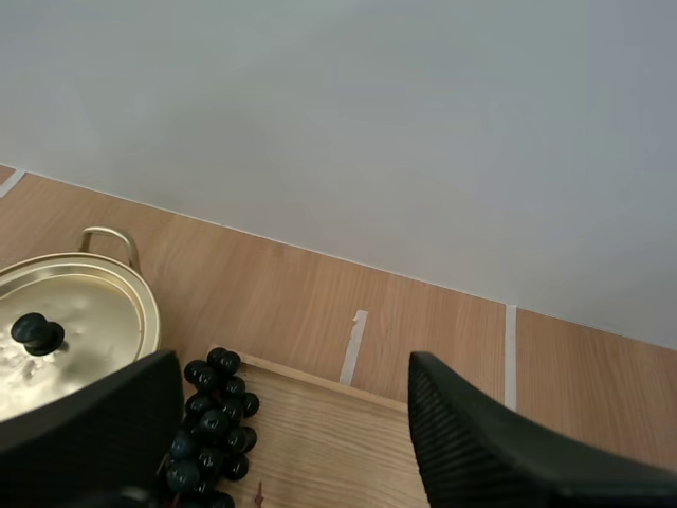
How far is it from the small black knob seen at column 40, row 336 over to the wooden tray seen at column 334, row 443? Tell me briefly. Just about 247 mm.
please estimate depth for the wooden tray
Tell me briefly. Around 358 mm.
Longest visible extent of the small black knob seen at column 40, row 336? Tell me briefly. close to 34 mm
